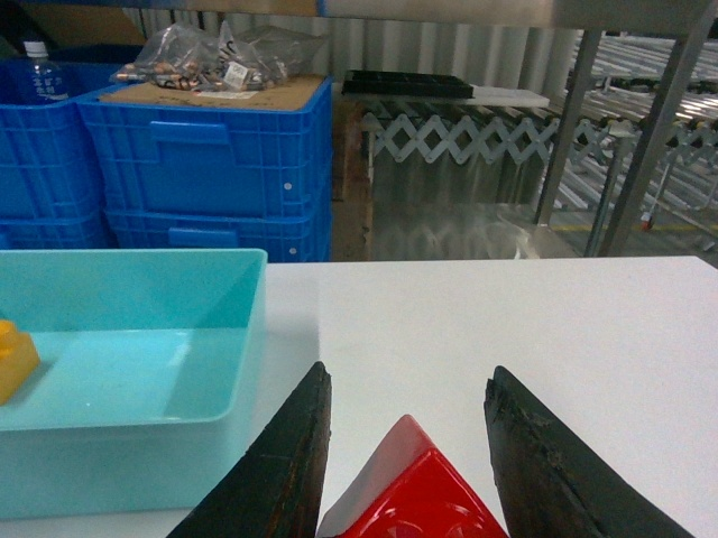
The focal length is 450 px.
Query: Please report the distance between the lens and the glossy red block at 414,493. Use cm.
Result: 7.8 centimetres
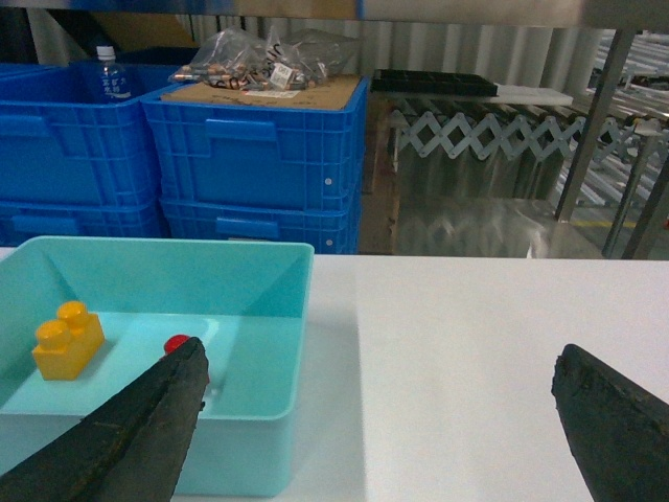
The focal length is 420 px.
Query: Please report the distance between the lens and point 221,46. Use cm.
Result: 78.1 centimetres
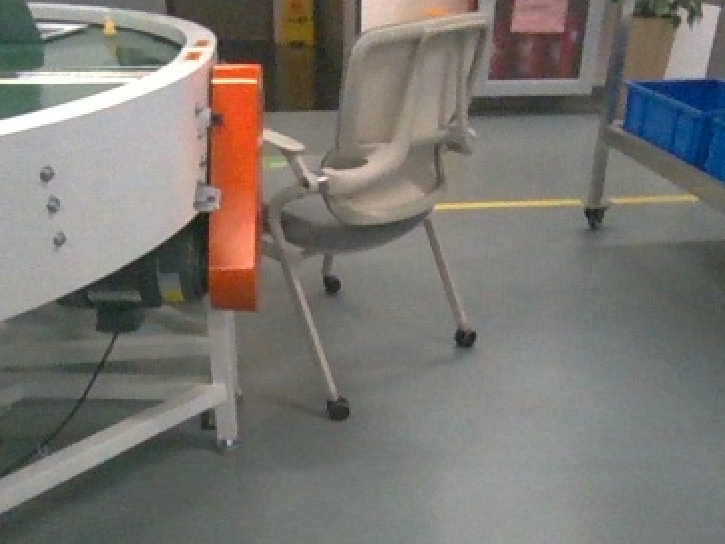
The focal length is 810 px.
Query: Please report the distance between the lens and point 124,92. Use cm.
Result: 119.5 centimetres
